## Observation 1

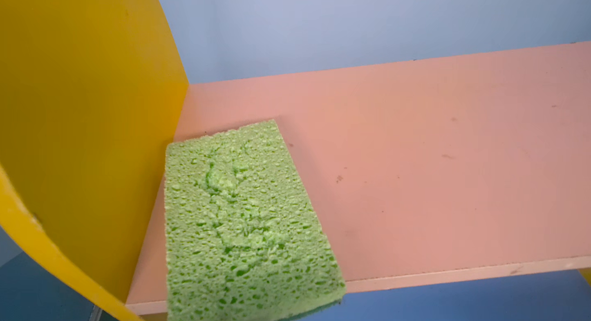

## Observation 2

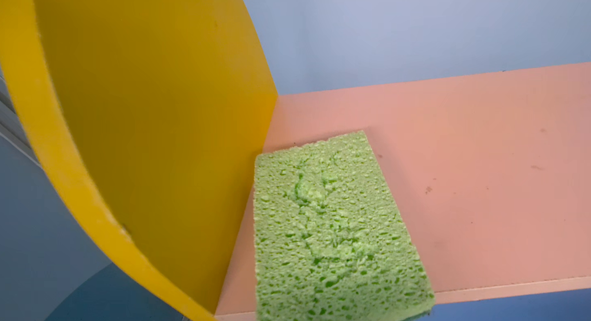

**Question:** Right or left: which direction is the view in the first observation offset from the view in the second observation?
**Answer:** right

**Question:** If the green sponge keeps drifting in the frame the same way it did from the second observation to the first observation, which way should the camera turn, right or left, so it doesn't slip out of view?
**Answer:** left

